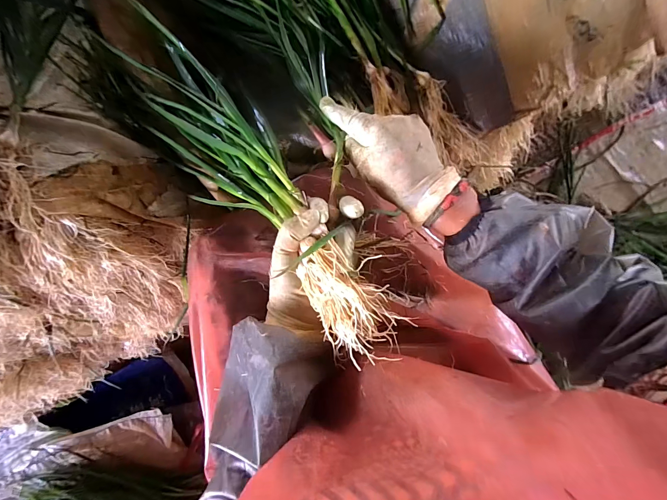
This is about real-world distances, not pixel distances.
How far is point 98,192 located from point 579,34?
22.89 inches

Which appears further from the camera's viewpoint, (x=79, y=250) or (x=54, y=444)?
(x=54, y=444)

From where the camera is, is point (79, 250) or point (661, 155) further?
point (661, 155)

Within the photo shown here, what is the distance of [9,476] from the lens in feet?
2.045

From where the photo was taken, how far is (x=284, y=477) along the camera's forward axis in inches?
8.79

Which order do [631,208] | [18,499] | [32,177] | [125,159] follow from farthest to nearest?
1. [631,208]
2. [18,499]
3. [125,159]
4. [32,177]

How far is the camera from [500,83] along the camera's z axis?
399 mm

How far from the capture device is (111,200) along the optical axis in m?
0.398

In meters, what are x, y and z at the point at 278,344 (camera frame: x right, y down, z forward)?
(-0.049, 0.083, 0.282)

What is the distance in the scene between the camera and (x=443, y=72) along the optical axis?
430mm

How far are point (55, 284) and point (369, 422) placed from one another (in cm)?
40.3

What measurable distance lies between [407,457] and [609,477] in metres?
0.102

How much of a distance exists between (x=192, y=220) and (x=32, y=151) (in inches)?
7.78

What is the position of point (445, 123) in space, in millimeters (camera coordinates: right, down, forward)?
(141, -159, 433)

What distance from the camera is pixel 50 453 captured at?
633 mm

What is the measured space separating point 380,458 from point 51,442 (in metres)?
0.784

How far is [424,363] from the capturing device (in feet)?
0.894

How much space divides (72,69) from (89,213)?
22.4 centimetres

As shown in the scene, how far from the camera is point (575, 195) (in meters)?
0.785

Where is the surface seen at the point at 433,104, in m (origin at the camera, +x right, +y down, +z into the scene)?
(0.121, -0.177, 0.420)

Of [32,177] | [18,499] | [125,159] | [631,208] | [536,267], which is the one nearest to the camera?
[536,267]

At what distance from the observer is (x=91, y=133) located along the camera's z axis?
1.368ft

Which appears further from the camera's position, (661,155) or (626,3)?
(661,155)
